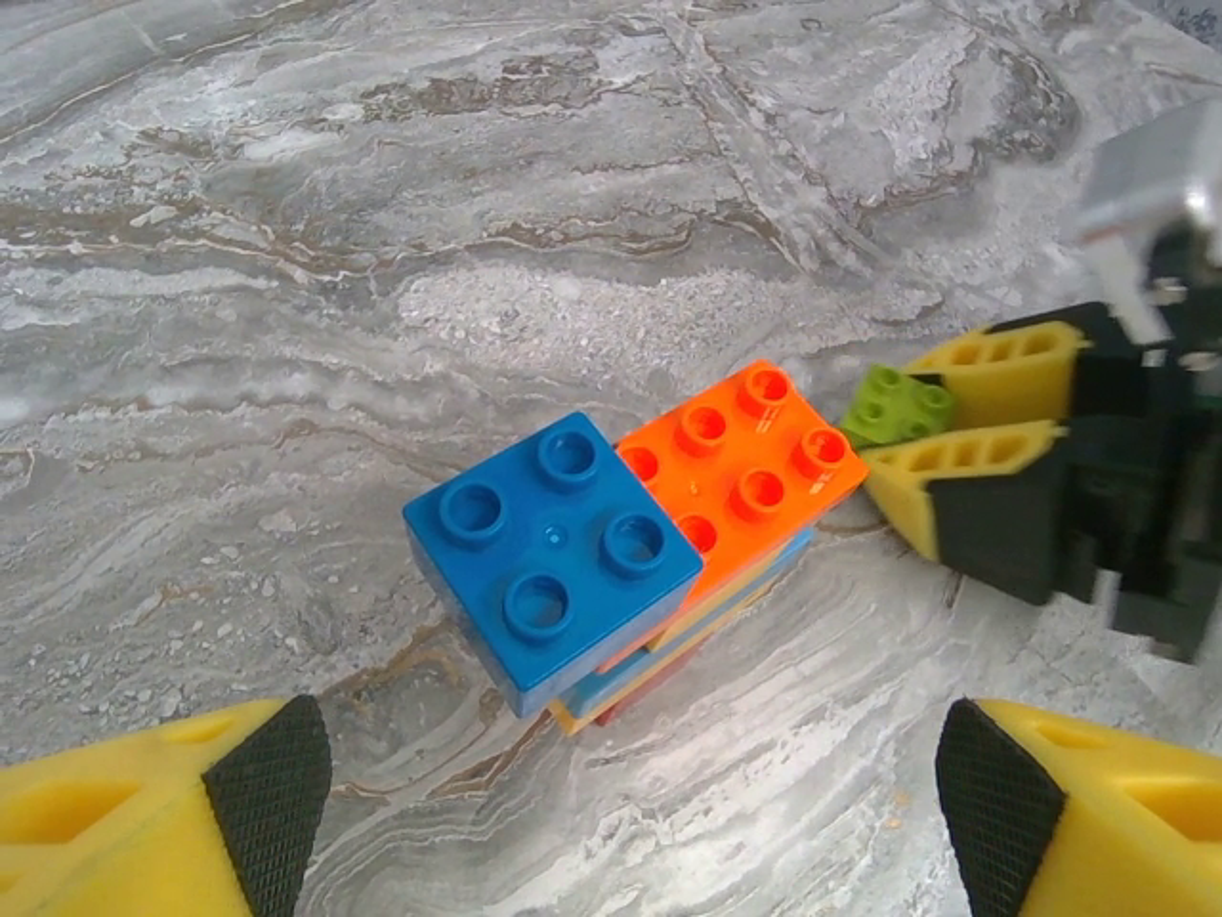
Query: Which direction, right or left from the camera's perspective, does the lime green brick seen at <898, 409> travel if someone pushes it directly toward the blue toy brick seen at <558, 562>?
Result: left
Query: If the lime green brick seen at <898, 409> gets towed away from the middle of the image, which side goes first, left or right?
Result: right
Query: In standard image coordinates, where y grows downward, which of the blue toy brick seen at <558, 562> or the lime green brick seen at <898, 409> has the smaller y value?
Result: the lime green brick
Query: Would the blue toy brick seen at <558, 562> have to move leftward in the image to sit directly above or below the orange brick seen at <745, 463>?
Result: no
